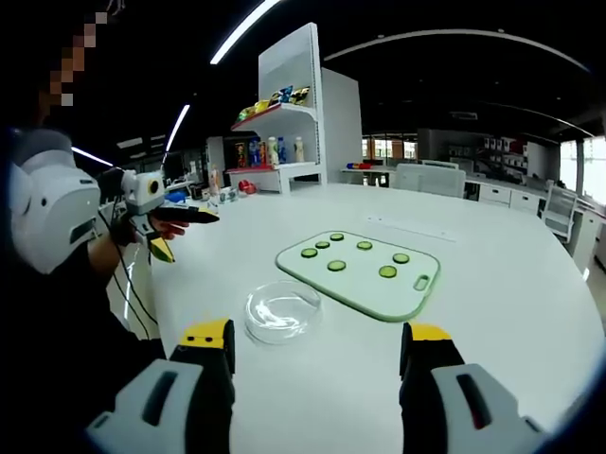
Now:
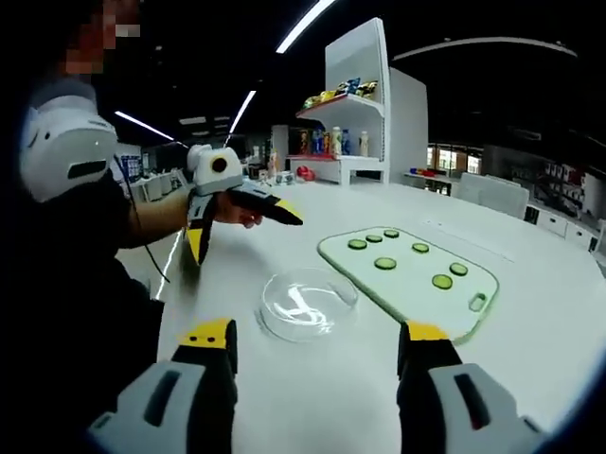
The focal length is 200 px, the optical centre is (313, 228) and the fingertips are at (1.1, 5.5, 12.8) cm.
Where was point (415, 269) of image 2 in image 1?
[362, 265]
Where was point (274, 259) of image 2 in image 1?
[236, 279]
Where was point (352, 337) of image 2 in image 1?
[324, 331]
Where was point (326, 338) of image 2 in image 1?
[301, 338]
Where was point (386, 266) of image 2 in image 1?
[338, 267]
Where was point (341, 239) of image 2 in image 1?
[294, 250]
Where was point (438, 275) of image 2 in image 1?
[384, 267]
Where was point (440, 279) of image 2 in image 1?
[386, 270]
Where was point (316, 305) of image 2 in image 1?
[288, 311]
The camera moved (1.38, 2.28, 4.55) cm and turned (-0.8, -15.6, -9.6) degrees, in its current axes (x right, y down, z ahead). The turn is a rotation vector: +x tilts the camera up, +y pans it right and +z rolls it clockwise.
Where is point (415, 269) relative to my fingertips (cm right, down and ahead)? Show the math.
Same point in image 1: (362, 265)
Lens distortion: too large to triangulate
Depth by eye: about 26.7 cm
Right of the camera: about 15.2 cm
Down from the camera: about 6.1 cm
From the fingertips = (right, down, depth) - fingertips = (15.2, 6.1, 26.7) - (1.1, 5.5, 12.8) = (14.1, 0.6, 13.9) cm
Between the fingers? no
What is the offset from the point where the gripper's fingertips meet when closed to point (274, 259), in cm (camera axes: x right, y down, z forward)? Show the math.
Same point in image 1: (236, 279)
Lens distortion: too large to triangulate
Depth by eye: about 31.4 cm
Right of the camera: about -6.3 cm
Down from the camera: about 5.0 cm
From the fingertips = (right, down, depth) - fingertips = (-6.3, 5.0, 31.4) - (1.1, 5.5, 12.8) = (-7.4, -0.5, 18.6) cm
Between the fingers? no
